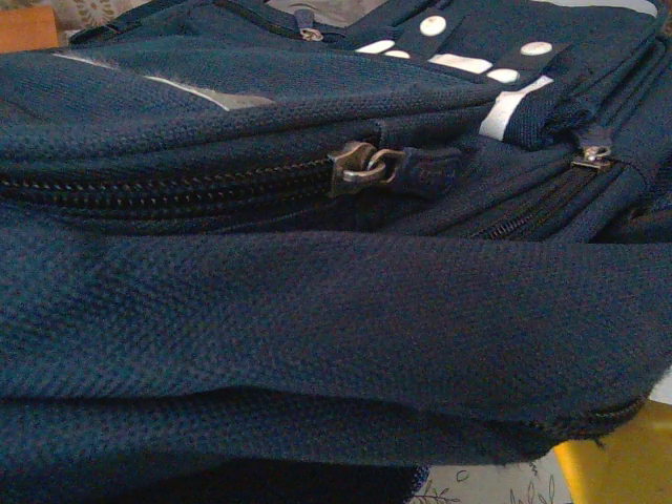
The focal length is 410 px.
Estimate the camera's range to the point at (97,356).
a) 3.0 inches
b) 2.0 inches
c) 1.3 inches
b
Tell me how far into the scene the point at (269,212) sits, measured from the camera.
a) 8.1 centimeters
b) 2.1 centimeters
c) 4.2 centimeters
a
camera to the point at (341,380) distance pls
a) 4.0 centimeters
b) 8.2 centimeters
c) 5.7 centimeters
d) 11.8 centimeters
c
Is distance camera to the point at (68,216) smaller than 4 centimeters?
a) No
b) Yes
a
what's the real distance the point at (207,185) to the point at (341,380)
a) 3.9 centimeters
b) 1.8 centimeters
a
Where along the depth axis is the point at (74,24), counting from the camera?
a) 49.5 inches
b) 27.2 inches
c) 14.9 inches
c
